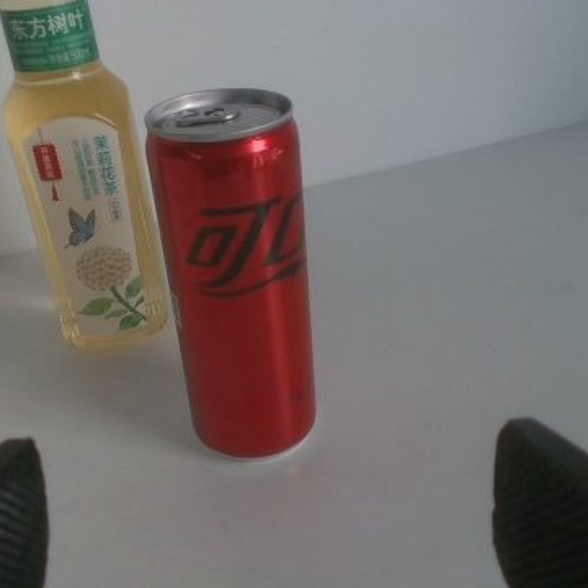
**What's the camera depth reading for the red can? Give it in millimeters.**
268 mm

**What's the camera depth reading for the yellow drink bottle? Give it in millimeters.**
364 mm

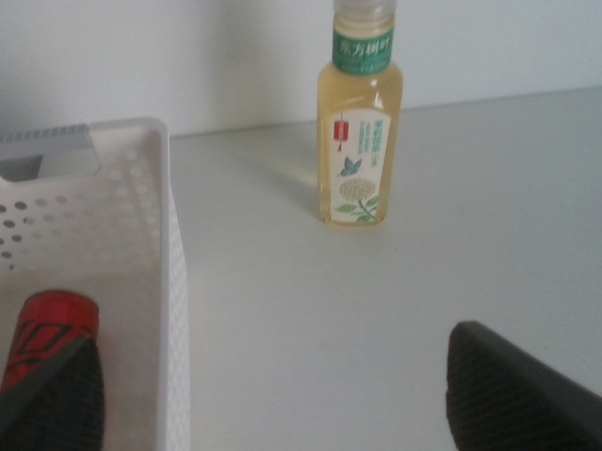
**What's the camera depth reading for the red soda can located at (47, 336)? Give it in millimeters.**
391 mm

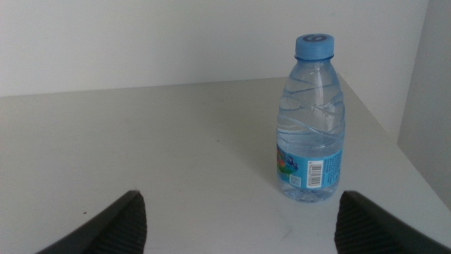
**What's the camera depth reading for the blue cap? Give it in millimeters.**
264 mm

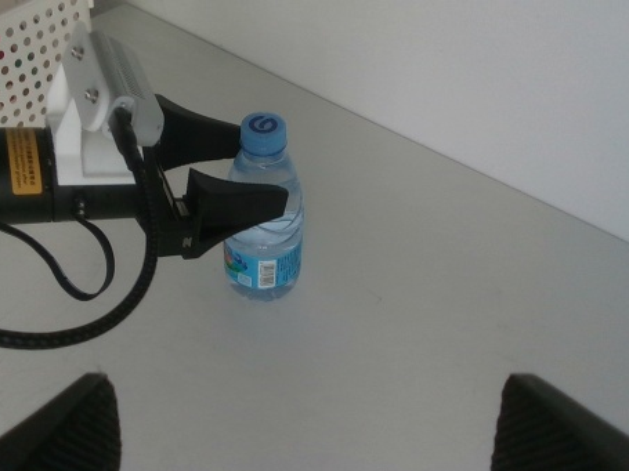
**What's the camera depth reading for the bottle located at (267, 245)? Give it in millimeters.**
466 mm

